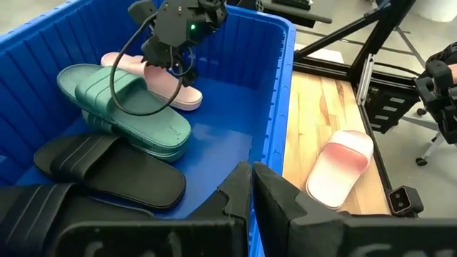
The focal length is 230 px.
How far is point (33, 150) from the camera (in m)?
0.41
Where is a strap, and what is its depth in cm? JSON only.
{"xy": [31, 215], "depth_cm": 32.4}
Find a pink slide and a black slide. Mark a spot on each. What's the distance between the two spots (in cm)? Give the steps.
Pink slide: at (343, 160), depth ≈ 48.2 cm
Black slide: at (94, 160), depth ≈ 37.0 cm
Offset across the image ≈ 45.7 cm
Depth offset = 48.2 - 37.0 = 11.2 cm
Straight-line distance = √(offset across the image² + depth offset²) = √(45.7² + 11.2²) = 47.1 cm
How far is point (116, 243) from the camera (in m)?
0.04
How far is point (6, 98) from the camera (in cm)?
35.0
